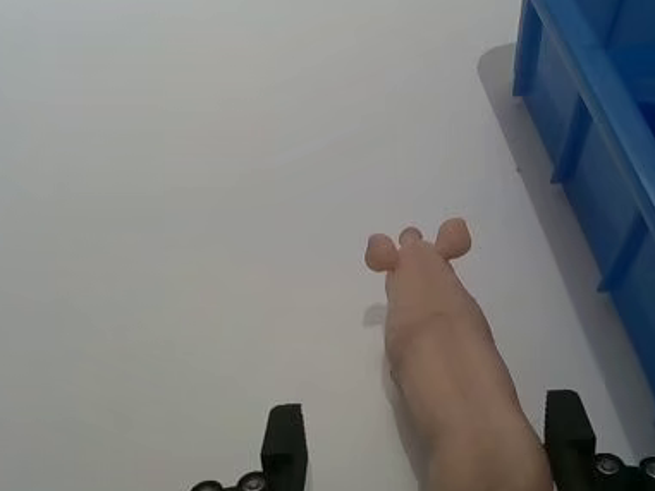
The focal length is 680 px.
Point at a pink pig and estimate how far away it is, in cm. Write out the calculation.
Location: (490, 481)
Endpoints: (406, 404), (507, 373)
Apparent size = √((507 - 406)² + (404 - 373)²) = 106 px
Actual size ≈ 2.6 cm
Distance from the camera = focal length × actual size / apparent size = 680 × 2.6 / 106 = 16.7 cm
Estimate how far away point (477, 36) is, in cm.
29.9
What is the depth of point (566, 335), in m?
0.22
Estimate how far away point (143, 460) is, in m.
0.20
